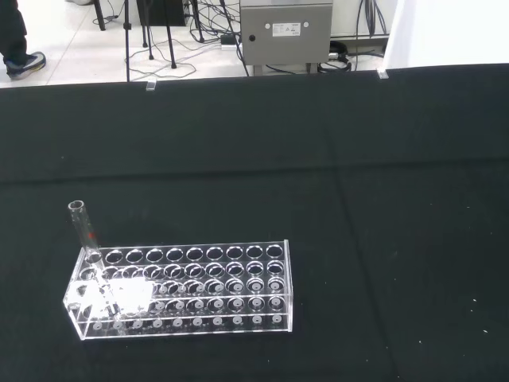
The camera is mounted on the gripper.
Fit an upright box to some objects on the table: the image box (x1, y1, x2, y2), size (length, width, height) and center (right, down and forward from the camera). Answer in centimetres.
- clear acrylic test tube rack: [64, 240, 293, 340]; [24.7, 8.5, 6.9]; [-8.2, 11.8, 58.5] cm

